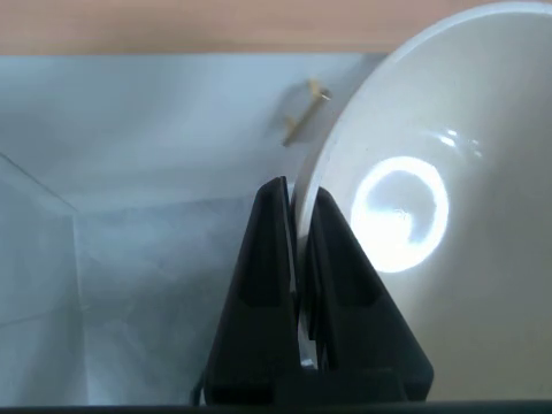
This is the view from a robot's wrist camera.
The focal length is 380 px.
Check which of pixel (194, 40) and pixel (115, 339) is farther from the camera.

pixel (115, 339)

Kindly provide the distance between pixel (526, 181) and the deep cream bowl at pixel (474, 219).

about 1.1 in

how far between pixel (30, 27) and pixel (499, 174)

about 9.4 in

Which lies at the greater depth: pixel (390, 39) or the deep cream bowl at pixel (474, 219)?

pixel (390, 39)

